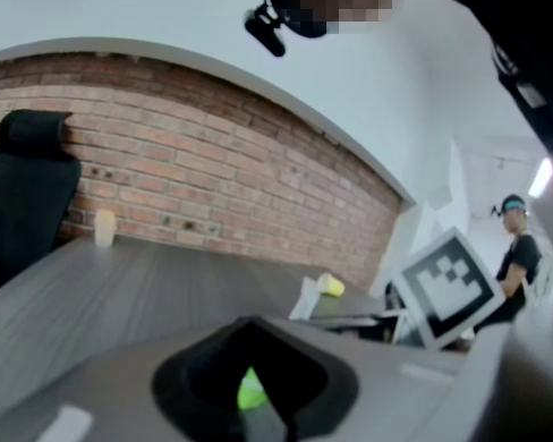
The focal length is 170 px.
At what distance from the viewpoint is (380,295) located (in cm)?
126.6

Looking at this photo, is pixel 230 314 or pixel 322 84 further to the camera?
pixel 322 84

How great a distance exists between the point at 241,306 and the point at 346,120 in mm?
801

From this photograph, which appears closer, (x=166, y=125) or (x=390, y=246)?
(x=166, y=125)

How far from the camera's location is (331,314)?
1.497 feet

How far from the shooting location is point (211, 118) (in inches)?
21.69

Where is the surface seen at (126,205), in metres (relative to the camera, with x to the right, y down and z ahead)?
(-0.519, -0.063, 0.461)

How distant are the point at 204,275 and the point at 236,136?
51.4 centimetres

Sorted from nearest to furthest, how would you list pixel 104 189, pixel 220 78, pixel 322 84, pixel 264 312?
pixel 264 312, pixel 104 189, pixel 220 78, pixel 322 84

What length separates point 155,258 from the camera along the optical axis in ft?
1.356

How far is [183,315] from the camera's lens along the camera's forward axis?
25.6 centimetres

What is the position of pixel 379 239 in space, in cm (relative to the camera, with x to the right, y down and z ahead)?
(77.9, 13.1, 123.0)

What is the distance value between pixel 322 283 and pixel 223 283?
0.363 metres

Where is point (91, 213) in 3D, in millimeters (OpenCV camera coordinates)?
(-646, -40, 395)

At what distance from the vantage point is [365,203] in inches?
41.28

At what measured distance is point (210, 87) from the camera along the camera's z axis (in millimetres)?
522

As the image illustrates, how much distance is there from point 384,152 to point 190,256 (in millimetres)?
1057

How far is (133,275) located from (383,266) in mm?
1614

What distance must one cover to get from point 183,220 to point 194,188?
12.6 centimetres

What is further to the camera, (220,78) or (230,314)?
(220,78)

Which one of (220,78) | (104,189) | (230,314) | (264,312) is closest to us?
(230,314)

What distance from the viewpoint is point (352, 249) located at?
107.9cm

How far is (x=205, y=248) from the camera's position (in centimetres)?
62.8
